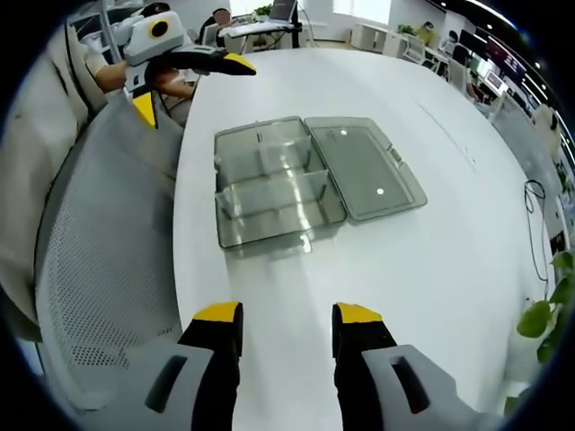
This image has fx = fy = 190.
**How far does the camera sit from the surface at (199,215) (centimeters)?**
22.2

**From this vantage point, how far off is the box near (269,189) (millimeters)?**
186

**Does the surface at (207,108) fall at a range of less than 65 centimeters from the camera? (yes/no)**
yes

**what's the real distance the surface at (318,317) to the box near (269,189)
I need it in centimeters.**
13.7

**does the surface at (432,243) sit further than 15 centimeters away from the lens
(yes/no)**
yes

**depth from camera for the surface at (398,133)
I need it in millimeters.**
285

